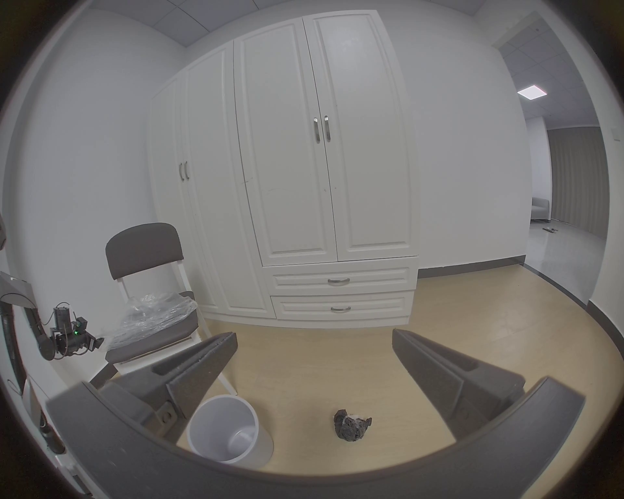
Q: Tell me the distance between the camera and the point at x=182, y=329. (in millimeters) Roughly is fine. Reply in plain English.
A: Close to 438 mm.
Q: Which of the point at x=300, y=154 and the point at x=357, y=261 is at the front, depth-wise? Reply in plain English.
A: The point at x=300, y=154 is closest.
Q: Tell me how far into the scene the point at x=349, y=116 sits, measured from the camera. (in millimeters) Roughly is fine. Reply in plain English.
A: 586 mm, roughly.
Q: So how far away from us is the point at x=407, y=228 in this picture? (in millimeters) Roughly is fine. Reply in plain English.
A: Looks like 700 mm.
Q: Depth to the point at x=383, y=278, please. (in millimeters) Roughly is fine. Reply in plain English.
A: 786 mm, roughly.
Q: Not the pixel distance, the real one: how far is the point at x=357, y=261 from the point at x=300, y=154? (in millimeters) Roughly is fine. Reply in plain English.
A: 549 mm or so.
